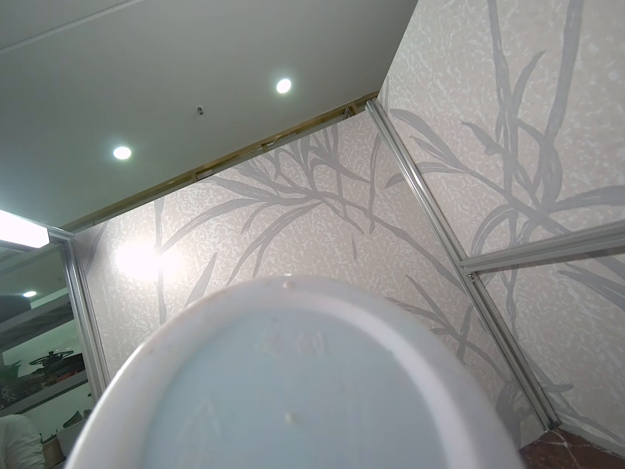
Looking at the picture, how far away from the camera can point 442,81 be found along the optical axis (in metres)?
0.63

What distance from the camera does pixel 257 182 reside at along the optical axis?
0.81m

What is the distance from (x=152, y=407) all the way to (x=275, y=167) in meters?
0.79

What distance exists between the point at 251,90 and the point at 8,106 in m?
1.31

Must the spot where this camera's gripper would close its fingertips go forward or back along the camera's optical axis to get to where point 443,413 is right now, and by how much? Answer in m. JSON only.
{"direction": "back", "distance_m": 0.018}

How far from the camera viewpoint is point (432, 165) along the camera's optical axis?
0.76 meters

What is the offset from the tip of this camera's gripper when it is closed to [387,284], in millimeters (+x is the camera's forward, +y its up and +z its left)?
(684, -83, -218)

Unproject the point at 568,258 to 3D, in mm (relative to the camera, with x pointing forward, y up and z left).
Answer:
(540, -43, -474)

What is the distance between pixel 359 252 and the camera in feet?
2.60

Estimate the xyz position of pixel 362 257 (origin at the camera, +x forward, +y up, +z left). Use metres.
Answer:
(0.790, -0.063, -0.142)

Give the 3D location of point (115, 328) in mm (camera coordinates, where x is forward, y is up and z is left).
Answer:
(686, -246, 551)

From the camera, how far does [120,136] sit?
164.8cm

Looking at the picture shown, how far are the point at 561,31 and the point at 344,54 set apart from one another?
5.580 feet

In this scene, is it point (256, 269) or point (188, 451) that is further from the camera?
point (256, 269)

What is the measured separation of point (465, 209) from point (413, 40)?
40.5 cm

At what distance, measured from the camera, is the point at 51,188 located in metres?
1.77

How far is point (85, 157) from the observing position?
1661 mm

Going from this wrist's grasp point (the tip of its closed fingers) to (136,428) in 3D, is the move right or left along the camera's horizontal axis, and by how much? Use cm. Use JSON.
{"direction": "left", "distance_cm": 4.1}

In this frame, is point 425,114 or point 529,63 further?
point 425,114

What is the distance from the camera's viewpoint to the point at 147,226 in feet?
2.47

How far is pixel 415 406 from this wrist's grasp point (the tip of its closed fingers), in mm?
41

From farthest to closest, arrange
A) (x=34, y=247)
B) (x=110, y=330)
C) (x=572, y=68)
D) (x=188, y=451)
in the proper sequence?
(x=110, y=330), (x=34, y=247), (x=572, y=68), (x=188, y=451)

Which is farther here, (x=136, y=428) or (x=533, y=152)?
(x=533, y=152)

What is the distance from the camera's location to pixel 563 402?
0.67 metres

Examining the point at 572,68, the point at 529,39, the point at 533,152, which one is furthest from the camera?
the point at 533,152

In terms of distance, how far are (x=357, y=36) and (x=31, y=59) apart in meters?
1.79

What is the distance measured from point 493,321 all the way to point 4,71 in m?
2.13
